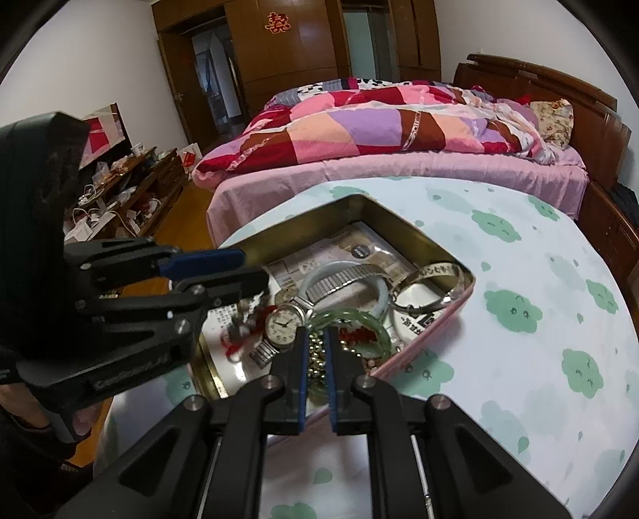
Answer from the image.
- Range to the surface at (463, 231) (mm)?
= 239
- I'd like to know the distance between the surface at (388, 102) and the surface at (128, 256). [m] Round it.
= 1.15
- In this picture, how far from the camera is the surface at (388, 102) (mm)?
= 860
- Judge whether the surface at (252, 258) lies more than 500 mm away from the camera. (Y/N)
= N
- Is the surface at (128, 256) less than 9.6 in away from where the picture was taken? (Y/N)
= Y
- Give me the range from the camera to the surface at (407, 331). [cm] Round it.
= 18
